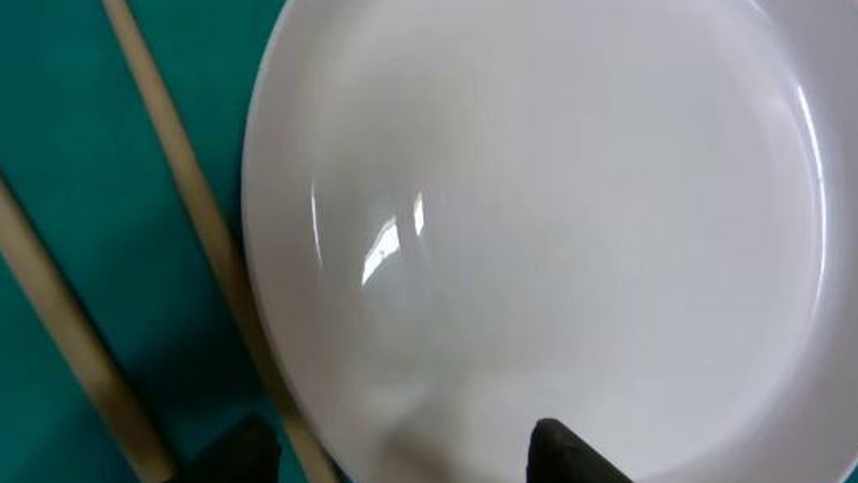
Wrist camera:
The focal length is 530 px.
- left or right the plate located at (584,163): Right.
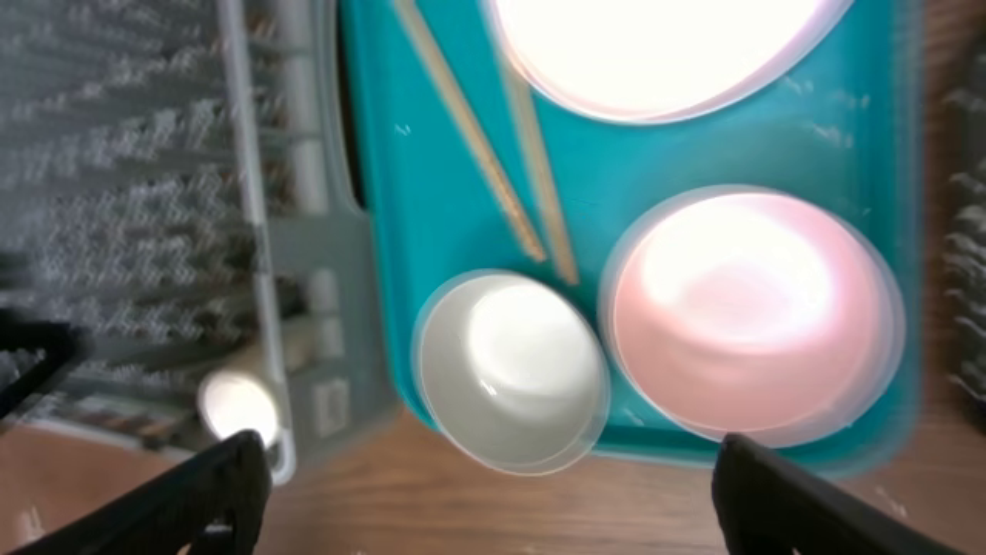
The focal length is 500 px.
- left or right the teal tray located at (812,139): Right.
